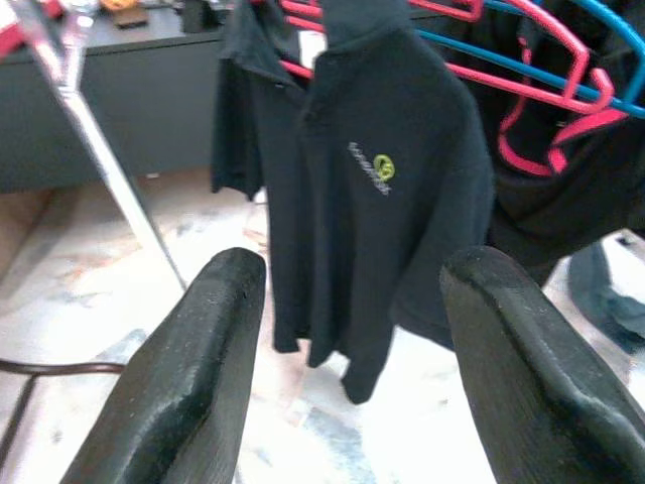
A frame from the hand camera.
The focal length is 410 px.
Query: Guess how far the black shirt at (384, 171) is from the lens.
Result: 14.9 in
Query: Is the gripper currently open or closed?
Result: Open
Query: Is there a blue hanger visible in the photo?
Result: Yes
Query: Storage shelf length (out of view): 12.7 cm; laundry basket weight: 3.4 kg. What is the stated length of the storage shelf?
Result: 12.7 cm
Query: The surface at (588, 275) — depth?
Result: 37.2 in
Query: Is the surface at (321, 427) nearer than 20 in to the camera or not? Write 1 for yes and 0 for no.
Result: 0
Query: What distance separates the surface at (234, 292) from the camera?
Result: 2.9 in
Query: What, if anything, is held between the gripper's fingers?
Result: Nothing
